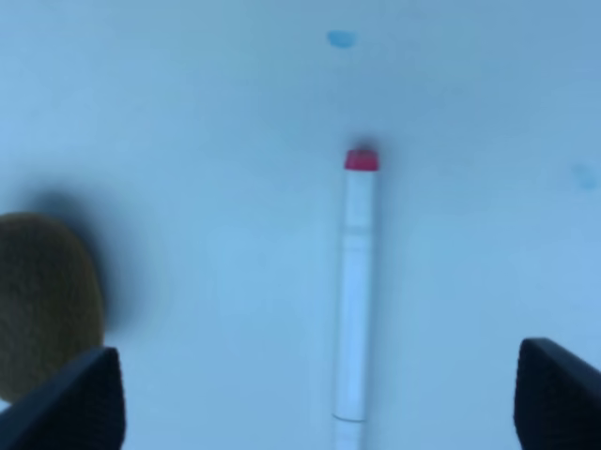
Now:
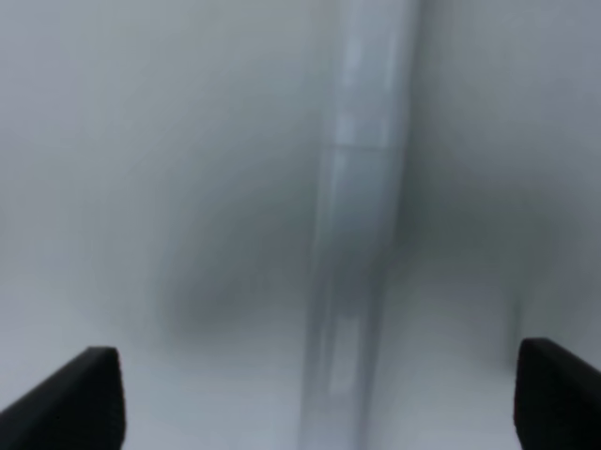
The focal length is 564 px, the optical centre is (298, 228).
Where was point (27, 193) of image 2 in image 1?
[151, 273]
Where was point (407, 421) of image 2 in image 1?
[359, 385]
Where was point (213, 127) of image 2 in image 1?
[249, 237]
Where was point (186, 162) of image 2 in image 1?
[235, 255]
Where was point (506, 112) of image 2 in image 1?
[395, 227]
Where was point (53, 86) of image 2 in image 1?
[166, 221]
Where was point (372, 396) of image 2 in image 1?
[340, 372]
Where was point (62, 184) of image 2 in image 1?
[170, 268]
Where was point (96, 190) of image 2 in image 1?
[188, 270]
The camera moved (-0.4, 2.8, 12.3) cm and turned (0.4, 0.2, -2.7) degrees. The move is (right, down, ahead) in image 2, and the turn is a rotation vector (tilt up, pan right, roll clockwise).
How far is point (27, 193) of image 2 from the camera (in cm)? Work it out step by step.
Same point in image 1: (151, 273)
Lens distortion: small
Corrected for the turn = (151, 273) rotated by (-0.4, -0.2, 2.7) degrees = (147, 270)
Shift in x = 147 - 27 = 120 px
Pixels from centre = 147 - 298 = -151 px
Depth = (focal length × move right - pixels from centre × move ahead) / shift = (564 × (-0.4) - (-151) × 12.3) / 120 = (-225.6 - (-1857.3)) / 120 = 1631.7 / 120 = 13.6 cm
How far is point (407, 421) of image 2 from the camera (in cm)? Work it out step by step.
Same point in image 1: (359, 385)
Lens distortion: small
Corrected for the turn = (359, 385) rotated by (-0.4, -0.2, 2.7) degrees = (350, 392)
Shift in x = 350 - 407 = -57 px
Pixels from centre = 350 - 298 = 52 px
Depth = (focal length × move right - pixels from centre × move ahead) / shift = (564 × (-0.4) - 52 × 12.3) / (-57) = (-225.6 - 639.6) / (-57) = -865.2 / (-57) = 15.2 cm
